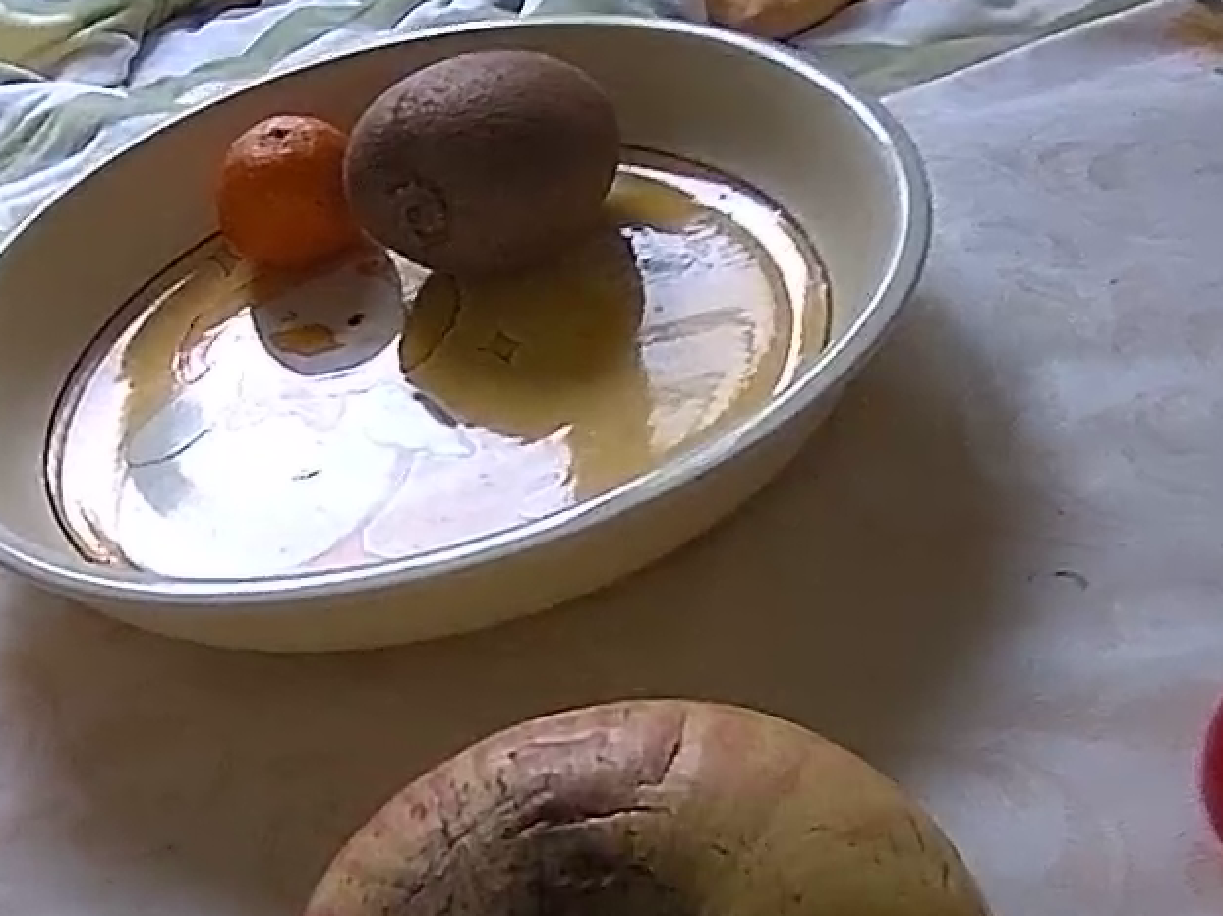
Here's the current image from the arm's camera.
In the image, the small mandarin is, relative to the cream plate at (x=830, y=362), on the left.
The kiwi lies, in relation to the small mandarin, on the right side of it in the image.
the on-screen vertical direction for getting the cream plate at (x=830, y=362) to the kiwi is up
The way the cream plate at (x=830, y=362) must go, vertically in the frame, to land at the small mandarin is up.
